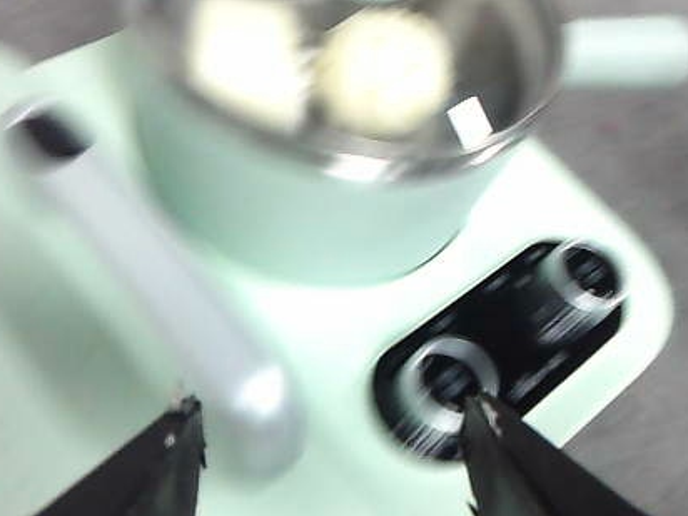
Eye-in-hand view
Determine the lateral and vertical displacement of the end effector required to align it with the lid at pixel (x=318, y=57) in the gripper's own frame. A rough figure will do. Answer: 1 centimetre left, 3 centimetres up
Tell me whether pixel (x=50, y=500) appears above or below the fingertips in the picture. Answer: below
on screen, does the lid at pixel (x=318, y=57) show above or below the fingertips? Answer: above
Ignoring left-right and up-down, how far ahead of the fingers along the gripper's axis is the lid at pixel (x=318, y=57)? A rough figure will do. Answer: roughly 20 centimetres
